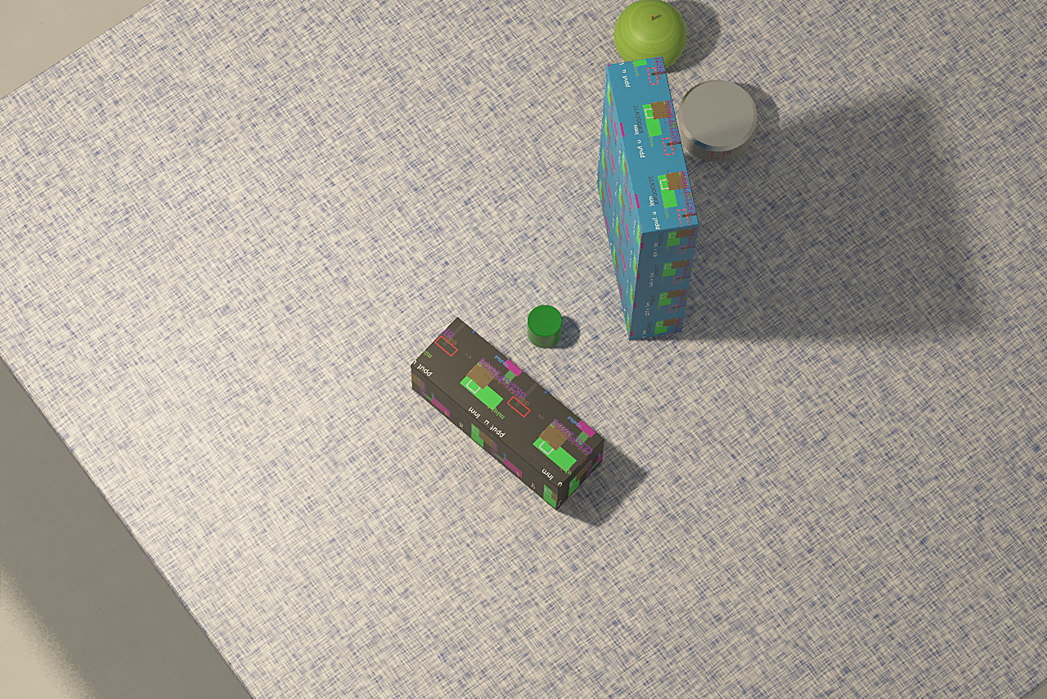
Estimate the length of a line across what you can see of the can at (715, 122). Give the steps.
Real size ~ 9.0 cm
Edge pixels: (711, 161), (721, 80)
Size in the image = sqrt((721 - 711)**2 + (161 - 80)**2) = 82 px
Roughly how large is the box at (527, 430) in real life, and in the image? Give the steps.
Real size ~ 21.0 cm
Edge pixels: (428, 347), (585, 479)
Size in the image = sqrt((585 - 428)**2 + (479 - 347)**2) = 205 px
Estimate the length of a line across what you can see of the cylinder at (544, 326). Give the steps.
Real size ~ 4.4 cm
Edge pixels: (544, 304), (544, 347)
Size in the image = 347 - 304 = 43 px
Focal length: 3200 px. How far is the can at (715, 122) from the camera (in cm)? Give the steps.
Distance from the camera = focal length * real size / size in the image = 3200 * 9.0 / 82 = 351.2 cm
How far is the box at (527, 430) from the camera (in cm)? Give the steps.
Distance from the camera = focal length * real size / size in the image = 3200 * 21.0 / 205 = 327.8 cm
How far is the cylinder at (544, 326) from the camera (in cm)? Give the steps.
Distance from the camera = focal length * real size / size in the image = 3200 * 4.4 / 43 = 327.4 cm
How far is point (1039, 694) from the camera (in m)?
3.92
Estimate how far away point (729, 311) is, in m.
3.38
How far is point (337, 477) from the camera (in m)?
3.31
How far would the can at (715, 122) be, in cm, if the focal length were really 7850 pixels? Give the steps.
Distance from the camera = focal length * real size / size in the image = 7850 * 9.0 / 82 = 861.6 cm
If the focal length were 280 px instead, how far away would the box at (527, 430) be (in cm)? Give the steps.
Distance from the camera = focal length * real size / size in the image = 280 * 21.0 / 205 = 28.7 cm
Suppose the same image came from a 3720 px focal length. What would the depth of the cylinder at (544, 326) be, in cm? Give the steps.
Distance from the camera = focal length * real size / size in the image = 3720 * 4.4 / 43 = 380.7 cm
